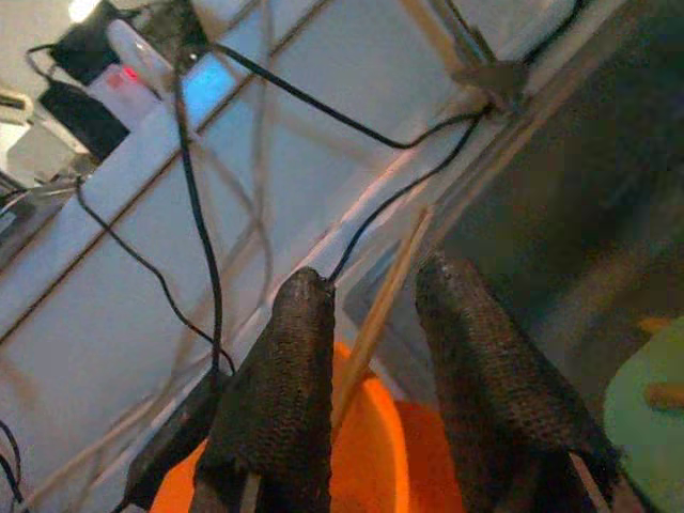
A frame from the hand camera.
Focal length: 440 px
(1) What depth does the camera see pixel (x=28, y=376) at?
[1] 16.1 inches [2] 11.1 inches
Solution: [1]
(2) What depth does the camera see pixel (x=93, y=371) at?
[1] 10.7 inches [2] 16.6 inches
Solution: [2]
(3) What depth does the camera see pixel (x=294, y=62) at?
[1] 9.3 inches [2] 26.7 inches [3] 15.7 inches [4] 5.5 inches
Solution: [3]
(4) What depth does the camera see pixel (x=332, y=50) at?
[1] 16.0 inches [2] 85.6 inches [3] 48.9 inches [4] 28.0 inches
Solution: [1]
(5) What depth does the camera see pixel (x=75, y=346) at?
[1] 41.4 inches [2] 10.1 inches [3] 16.2 inches [4] 25.9 inches
Solution: [3]
(6) What depth does the camera see pixel (x=420, y=91) at?
[1] 17.3 inches [2] 29.8 inches
Solution: [1]
